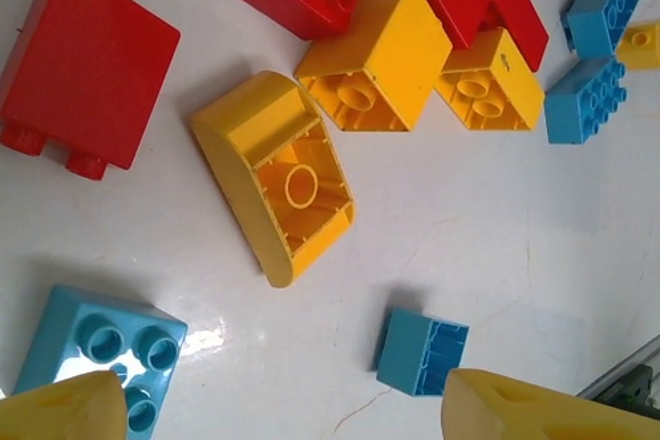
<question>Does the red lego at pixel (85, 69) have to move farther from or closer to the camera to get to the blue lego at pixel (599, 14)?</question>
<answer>Farther</answer>
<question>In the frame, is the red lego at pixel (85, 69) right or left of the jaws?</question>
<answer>Left</answer>
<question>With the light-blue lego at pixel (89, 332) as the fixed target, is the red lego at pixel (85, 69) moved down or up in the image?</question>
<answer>Down</answer>
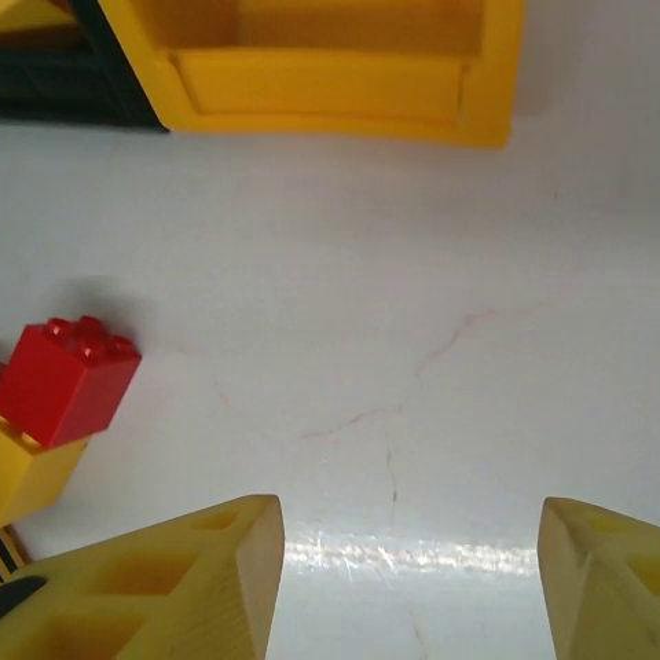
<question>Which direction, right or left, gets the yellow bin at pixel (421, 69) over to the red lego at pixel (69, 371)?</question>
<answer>Left</answer>
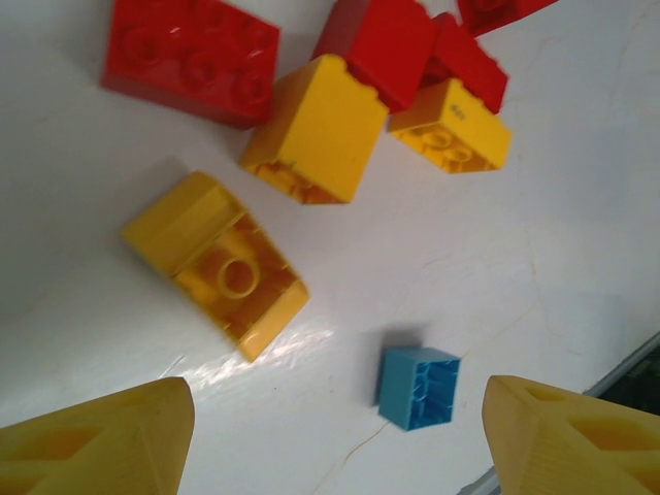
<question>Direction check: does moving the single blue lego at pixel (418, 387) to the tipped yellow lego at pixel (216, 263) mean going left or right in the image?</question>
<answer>Left</answer>
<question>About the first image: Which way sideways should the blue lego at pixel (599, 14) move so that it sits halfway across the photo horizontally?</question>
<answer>Left</answer>
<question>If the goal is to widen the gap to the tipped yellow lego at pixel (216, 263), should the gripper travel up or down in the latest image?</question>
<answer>Down</answer>
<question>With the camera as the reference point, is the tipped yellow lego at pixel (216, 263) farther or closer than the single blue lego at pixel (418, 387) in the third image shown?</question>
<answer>Closer</answer>
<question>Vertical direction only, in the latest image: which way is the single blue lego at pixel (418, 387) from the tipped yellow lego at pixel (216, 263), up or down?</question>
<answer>Down</answer>
